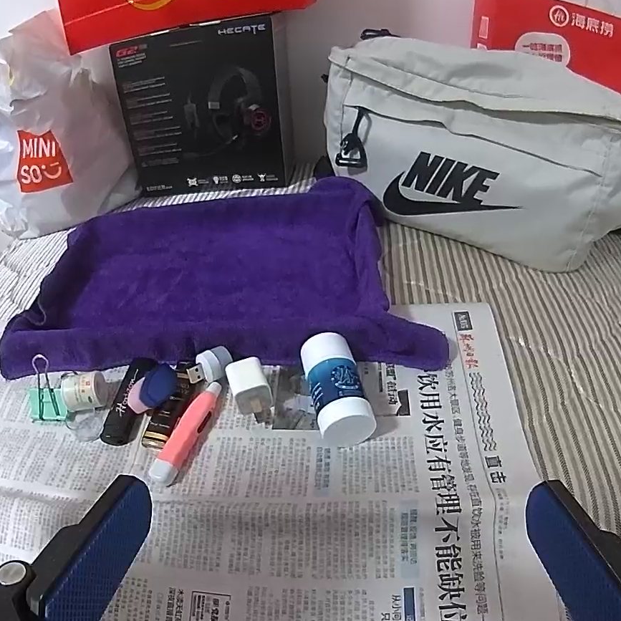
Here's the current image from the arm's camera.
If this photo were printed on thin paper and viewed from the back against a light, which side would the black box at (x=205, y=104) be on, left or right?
Right.
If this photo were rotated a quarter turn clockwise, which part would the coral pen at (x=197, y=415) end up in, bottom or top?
Top.
